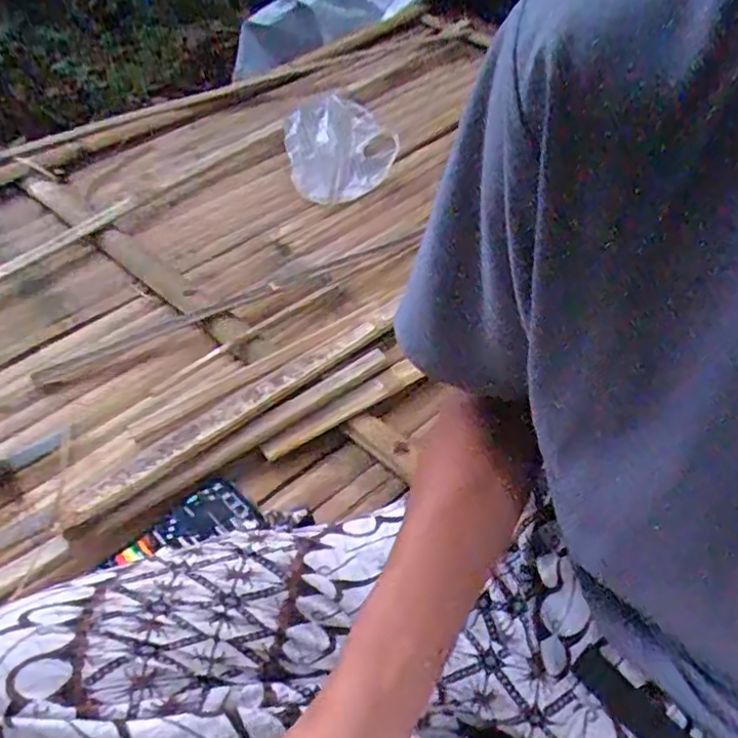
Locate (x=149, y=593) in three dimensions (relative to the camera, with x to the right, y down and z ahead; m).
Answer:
(-0.136, 0.140, 0.405)

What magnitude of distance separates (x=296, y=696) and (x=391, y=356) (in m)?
0.401

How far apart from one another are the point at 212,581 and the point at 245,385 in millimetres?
308

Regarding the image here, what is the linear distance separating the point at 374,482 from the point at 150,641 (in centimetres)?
31.0

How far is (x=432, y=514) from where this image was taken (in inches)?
14.35

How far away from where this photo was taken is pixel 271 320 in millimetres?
785

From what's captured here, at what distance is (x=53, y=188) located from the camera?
0.961 m

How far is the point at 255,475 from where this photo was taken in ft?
2.129

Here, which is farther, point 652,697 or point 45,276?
point 45,276

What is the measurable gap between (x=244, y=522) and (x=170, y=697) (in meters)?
0.246

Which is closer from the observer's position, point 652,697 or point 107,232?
point 652,697

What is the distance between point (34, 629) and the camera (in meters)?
0.377

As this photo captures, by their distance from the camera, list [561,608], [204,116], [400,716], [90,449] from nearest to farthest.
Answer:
[400,716] → [561,608] → [90,449] → [204,116]

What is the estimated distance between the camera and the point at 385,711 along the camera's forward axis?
30.5cm

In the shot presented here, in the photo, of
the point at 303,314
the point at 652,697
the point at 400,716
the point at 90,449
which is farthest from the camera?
the point at 303,314

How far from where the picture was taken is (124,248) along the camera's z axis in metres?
0.894

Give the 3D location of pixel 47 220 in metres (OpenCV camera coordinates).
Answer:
(-0.458, -0.211, 0.929)

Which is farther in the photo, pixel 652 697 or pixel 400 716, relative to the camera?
pixel 652 697

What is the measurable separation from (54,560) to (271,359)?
296 mm

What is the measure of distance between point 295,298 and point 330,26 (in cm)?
81.9

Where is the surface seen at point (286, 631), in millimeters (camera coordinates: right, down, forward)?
(-52, 166, 412)

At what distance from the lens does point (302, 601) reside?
1.390 ft

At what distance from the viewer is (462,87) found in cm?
115.4
